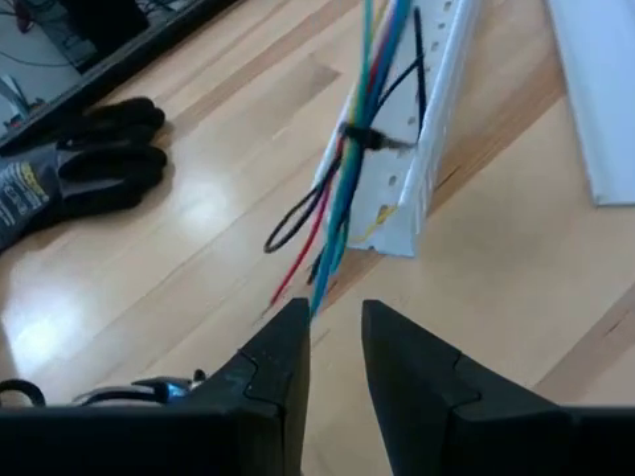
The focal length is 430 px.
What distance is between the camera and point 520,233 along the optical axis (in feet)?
0.751

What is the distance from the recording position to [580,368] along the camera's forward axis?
0.190 meters

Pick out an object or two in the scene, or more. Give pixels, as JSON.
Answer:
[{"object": "black tie", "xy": [360, 136]}]

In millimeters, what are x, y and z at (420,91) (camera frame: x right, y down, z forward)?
(63, -90, 268)

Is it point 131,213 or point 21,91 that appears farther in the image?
point 21,91

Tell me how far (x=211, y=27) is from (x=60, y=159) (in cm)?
21.4

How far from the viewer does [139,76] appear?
42.3 cm

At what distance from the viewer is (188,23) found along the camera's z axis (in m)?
0.435

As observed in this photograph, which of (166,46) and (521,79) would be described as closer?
(521,79)

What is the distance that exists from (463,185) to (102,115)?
0.287m

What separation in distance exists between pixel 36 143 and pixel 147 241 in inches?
5.35

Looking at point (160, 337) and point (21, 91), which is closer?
point (160, 337)

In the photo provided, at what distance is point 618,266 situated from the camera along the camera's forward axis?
0.208 meters

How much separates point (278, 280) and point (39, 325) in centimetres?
17.7

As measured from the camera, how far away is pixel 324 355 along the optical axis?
0.224m

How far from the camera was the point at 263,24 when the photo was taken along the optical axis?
1.343 feet

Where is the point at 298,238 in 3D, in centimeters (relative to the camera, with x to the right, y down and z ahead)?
(-1.2, 0.0, 26.8)

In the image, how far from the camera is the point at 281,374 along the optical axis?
6.6 cm
